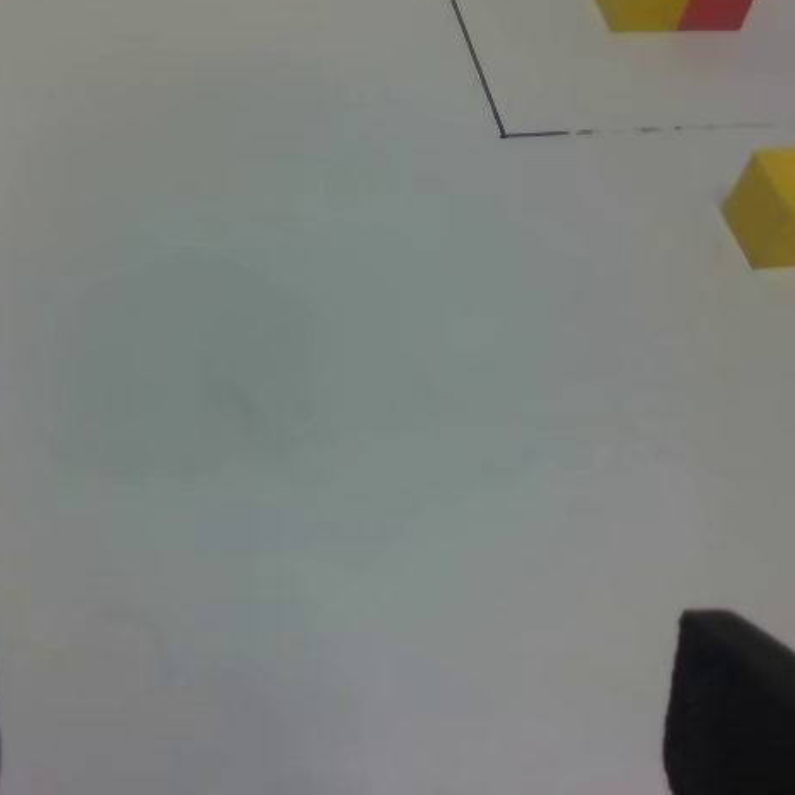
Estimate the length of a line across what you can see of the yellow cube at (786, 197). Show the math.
Actual size ~ 5.4 cm
Edge pixels: (786, 147), (786, 266)
Size in pixels = 266 - 147 = 119 px
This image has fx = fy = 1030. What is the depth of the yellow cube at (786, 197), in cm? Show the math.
Depth = focal length * actual size / size in pixels = 1030 * 5.4 / 119 = 46.7 cm
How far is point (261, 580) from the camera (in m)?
0.39
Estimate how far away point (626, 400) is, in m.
0.44
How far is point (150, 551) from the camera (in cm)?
39.7
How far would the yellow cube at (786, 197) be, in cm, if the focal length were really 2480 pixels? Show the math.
Depth = focal length * actual size / size in pixels = 2480 * 5.4 / 119 = 112.5 cm
